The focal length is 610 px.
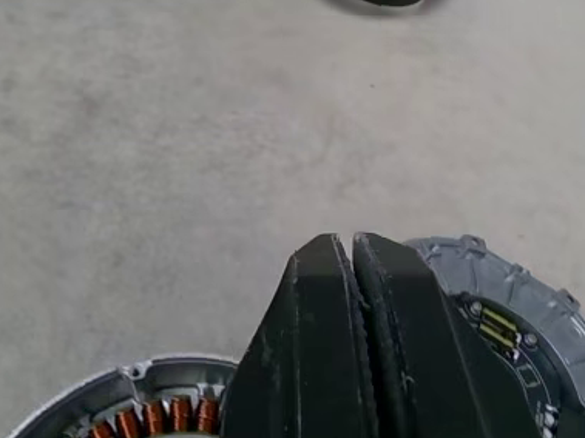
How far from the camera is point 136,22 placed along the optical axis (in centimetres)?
23.8

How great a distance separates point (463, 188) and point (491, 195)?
0.033ft

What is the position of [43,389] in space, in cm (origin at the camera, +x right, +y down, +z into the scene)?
(-6.6, 4.5, 16.2)

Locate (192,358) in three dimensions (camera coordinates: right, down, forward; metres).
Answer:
(-0.024, 0.033, 0.145)

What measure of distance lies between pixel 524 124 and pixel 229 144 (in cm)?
11.6

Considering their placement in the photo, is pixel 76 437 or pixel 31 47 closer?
pixel 76 437

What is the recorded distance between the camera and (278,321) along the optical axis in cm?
7.3

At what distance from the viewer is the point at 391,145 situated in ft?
0.731

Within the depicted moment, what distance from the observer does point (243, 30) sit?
24.5cm

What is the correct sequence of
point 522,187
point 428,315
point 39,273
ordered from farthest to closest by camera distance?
1. point 522,187
2. point 39,273
3. point 428,315

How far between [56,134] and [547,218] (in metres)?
0.171

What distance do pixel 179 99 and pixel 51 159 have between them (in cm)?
5.0

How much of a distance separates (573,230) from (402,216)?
6.1 centimetres

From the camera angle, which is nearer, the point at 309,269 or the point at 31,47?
the point at 309,269

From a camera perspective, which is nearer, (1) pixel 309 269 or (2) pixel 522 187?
(1) pixel 309 269

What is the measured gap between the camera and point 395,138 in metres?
0.225

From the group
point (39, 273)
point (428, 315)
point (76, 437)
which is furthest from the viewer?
point (39, 273)

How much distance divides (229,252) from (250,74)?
0.077 m

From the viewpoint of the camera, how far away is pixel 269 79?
0.760 feet

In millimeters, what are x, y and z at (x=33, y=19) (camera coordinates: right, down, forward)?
(-101, -78, 231)

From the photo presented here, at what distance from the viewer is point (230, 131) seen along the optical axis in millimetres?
216

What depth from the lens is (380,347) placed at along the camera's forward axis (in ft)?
0.229

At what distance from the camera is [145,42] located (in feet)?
0.764
